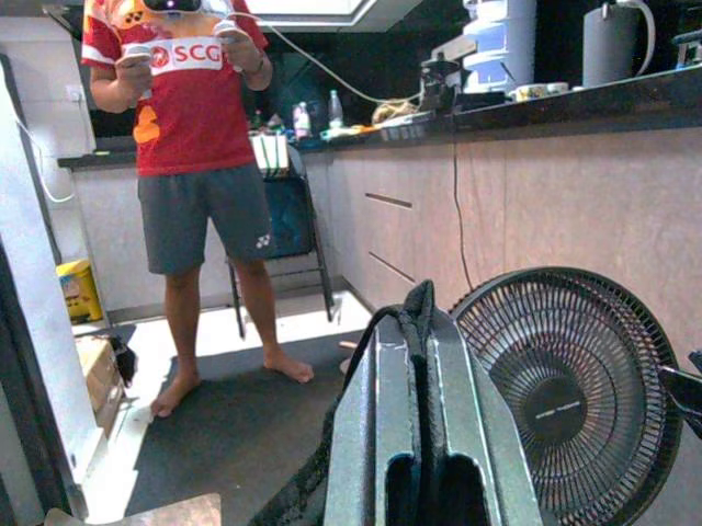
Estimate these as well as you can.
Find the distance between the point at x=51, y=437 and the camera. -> ~0.883 metres
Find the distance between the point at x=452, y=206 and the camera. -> ~1.094 metres
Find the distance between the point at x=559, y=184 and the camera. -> ~0.738 metres
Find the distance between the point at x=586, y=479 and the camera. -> ~0.521 metres
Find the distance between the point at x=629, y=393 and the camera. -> ~0.537 metres
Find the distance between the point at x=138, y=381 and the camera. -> ~1.455 metres
